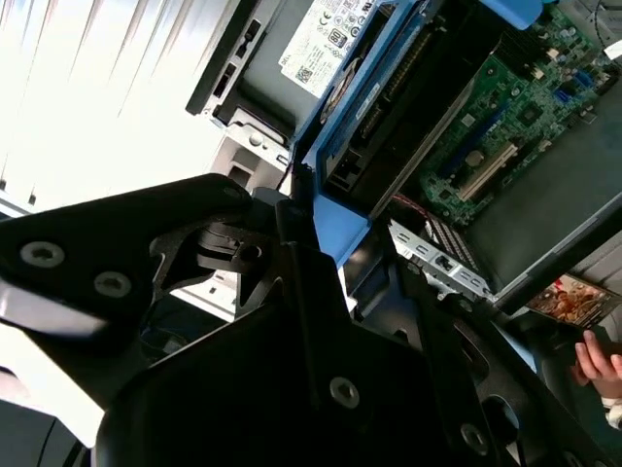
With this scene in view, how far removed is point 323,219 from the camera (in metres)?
0.14

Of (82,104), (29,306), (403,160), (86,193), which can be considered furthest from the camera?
(86,193)

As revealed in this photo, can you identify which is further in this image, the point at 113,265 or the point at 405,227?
the point at 405,227

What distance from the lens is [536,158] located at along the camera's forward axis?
1.512 ft

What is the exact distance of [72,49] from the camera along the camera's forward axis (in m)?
0.42

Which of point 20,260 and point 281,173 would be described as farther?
point 281,173

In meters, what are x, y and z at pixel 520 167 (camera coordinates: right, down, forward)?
(0.259, -0.078, 0.468)

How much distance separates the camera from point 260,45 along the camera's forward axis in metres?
0.28

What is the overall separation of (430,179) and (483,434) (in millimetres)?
434

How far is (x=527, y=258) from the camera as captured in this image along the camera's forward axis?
0.37 meters

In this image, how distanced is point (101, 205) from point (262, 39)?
23.2cm

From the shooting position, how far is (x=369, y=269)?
131 millimetres

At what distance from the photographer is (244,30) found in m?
0.26

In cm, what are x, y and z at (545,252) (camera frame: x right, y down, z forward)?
(22.0, 1.9, 35.5)

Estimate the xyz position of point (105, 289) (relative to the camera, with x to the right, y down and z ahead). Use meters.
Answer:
(-0.036, 0.010, 0.066)

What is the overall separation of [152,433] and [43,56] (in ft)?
1.71

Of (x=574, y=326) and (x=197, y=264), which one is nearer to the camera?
(x=197, y=264)

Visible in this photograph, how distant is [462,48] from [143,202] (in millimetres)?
103

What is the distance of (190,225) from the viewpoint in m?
0.09

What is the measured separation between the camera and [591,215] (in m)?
0.33

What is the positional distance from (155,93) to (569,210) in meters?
0.46

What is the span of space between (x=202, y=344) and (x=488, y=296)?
0.37m

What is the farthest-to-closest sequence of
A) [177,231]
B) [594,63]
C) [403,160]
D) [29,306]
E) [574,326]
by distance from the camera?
[574,326], [594,63], [403,160], [177,231], [29,306]
